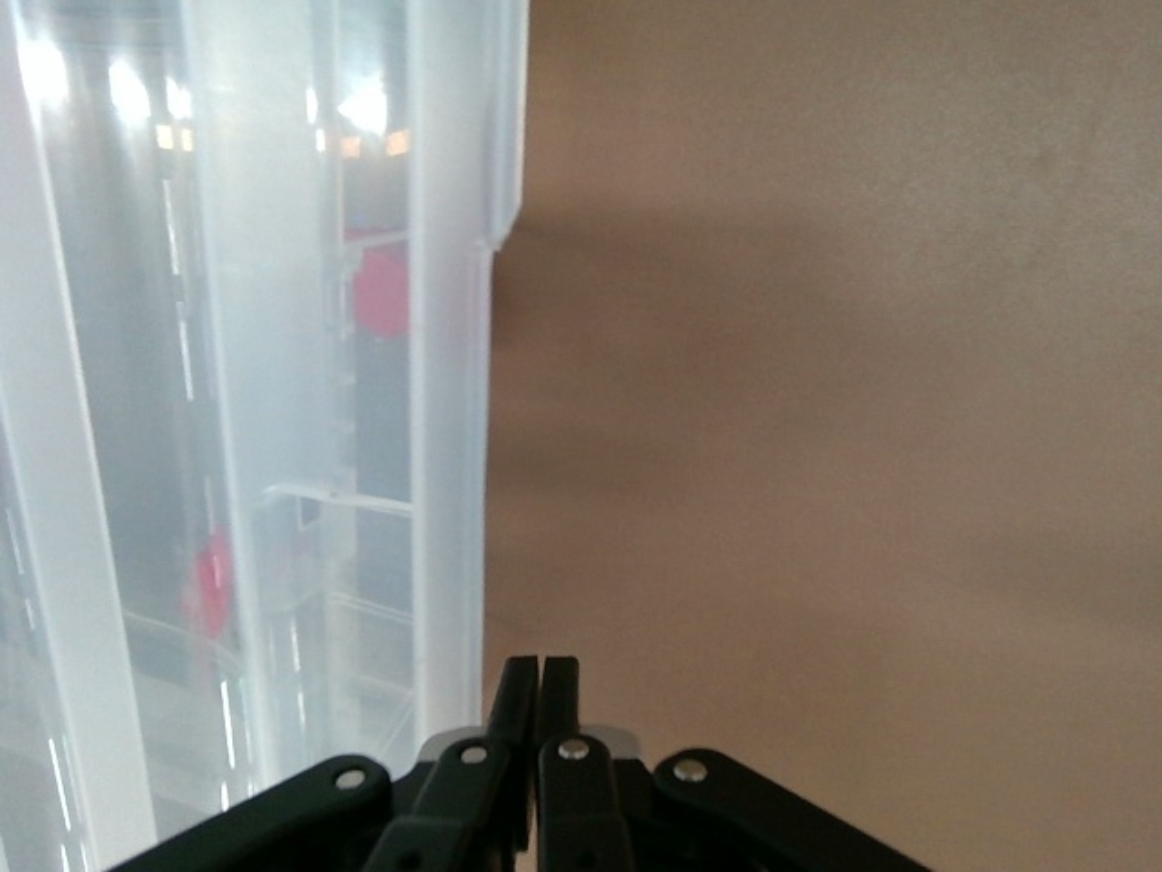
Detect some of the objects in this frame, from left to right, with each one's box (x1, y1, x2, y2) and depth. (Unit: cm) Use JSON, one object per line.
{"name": "clear plastic container", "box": [0, 0, 527, 872], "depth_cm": 17.3}
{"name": "red object", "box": [191, 529, 234, 638], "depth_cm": 19.5}
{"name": "red object", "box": [354, 247, 409, 338], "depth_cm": 17.4}

